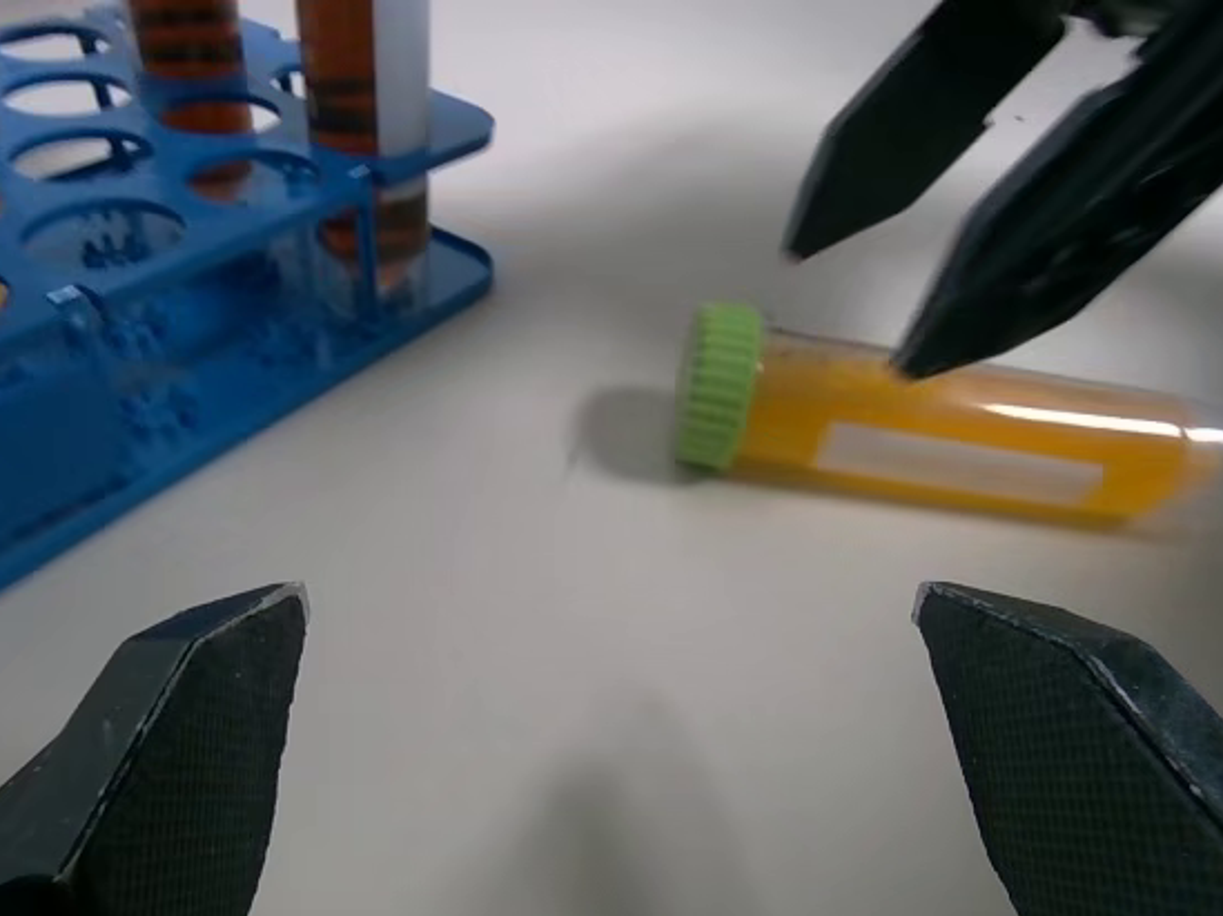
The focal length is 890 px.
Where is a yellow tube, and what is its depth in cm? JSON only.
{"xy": [932, 435], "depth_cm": 17.6}
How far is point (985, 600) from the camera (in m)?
0.089
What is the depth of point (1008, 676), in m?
0.083
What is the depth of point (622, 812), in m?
0.130
